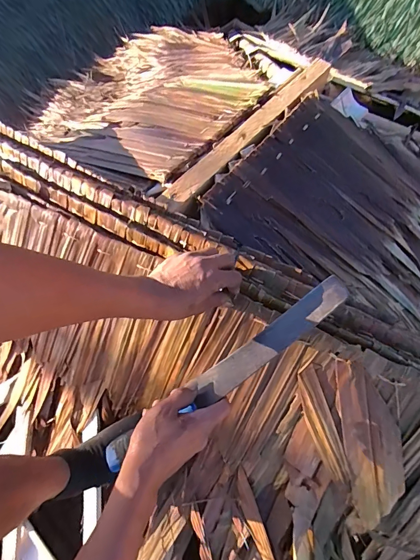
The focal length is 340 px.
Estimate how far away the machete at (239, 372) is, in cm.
43.3
